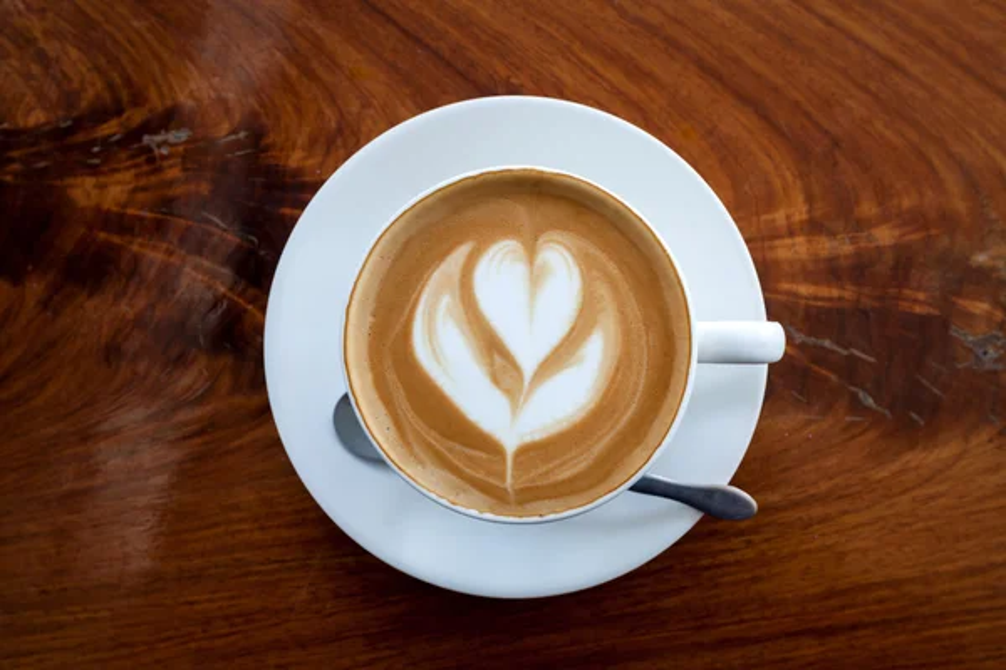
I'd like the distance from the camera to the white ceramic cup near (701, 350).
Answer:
317 mm
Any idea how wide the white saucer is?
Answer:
153 mm
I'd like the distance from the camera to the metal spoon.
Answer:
334 mm
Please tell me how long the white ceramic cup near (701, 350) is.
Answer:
124 mm
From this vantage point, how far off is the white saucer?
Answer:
343 mm
